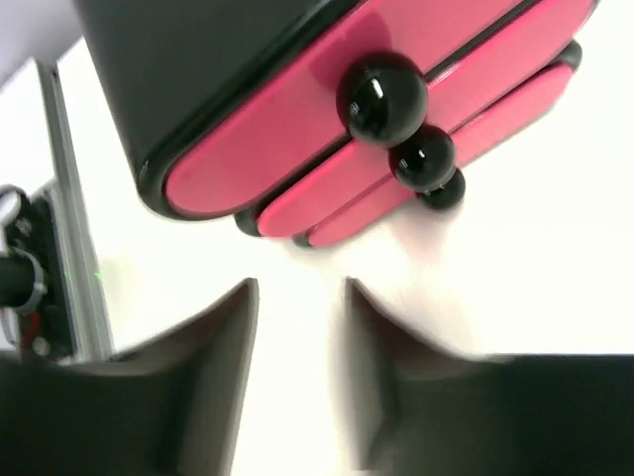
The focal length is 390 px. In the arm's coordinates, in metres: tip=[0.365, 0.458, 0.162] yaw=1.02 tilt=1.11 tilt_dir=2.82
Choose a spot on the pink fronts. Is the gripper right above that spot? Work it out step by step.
Pink fronts: pixel (297, 128)
Going straight down, the gripper lands at: (392, 299)
Gap right in the image: about 0.006 m, ignoring height (the point only appears left of the landing spot because of the viewpoint)
Gap up in the image: about 0.058 m
Image right, in the arm's axes = (cos(yaw), sin(yaw)) = (cos(1.02), sin(1.02)) = (0.523, 0.852)
Image up, in the arm's axes = (-sin(yaw), cos(yaw)) = (-0.852, 0.523)
Move = gap right * image right + gap up * image up = 0.006 * (0.523, 0.852) + 0.058 * (-0.852, 0.523) = (-0.046, 0.035) m
Goal = tip + move = (0.365, 0.458) + (-0.046, 0.035) = (0.319, 0.493) m
Length of the move = sqrt((-0.046)^2 + 0.035^2) = 0.058 m
Lined up (within 0.02 m)? 0.058 >= 0.02, so no
